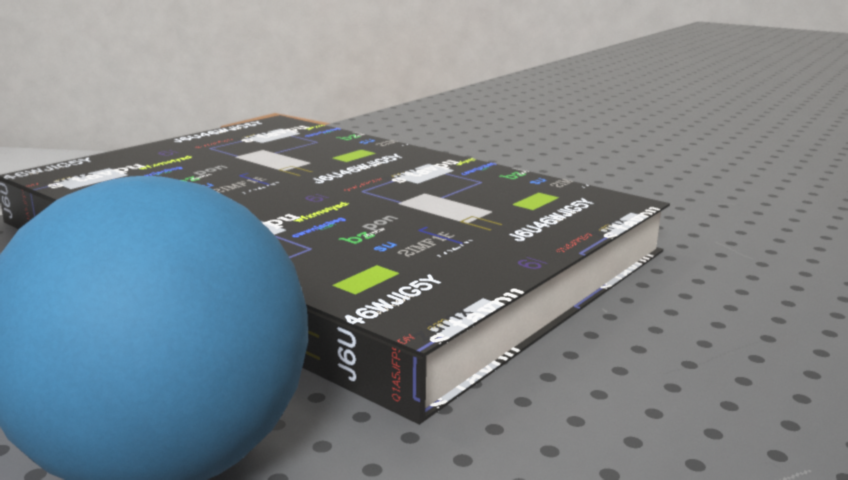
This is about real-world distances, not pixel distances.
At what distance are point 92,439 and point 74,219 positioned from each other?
1.35 inches

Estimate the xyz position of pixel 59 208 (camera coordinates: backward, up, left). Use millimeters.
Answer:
(-130, 5, 60)

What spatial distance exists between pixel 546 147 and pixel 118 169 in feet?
0.65

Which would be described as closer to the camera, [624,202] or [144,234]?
[144,234]

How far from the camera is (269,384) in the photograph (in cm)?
13.2

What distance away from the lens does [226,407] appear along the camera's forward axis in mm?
126

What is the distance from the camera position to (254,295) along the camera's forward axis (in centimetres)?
12.9

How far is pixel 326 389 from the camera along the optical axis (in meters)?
0.18

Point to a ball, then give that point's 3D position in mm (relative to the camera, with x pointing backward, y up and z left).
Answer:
(146, 332), at (-118, -14, 41)

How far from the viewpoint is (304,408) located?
17.3cm

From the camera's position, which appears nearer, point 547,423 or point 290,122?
point 547,423

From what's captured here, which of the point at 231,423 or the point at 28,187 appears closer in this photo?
the point at 231,423

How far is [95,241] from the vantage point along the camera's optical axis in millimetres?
122

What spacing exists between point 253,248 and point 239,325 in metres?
0.01

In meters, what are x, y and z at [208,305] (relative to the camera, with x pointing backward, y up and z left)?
(-0.123, -0.010, 0.033)

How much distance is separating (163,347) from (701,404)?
0.12 meters

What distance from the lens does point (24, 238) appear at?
0.417 ft

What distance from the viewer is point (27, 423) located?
12.1 centimetres
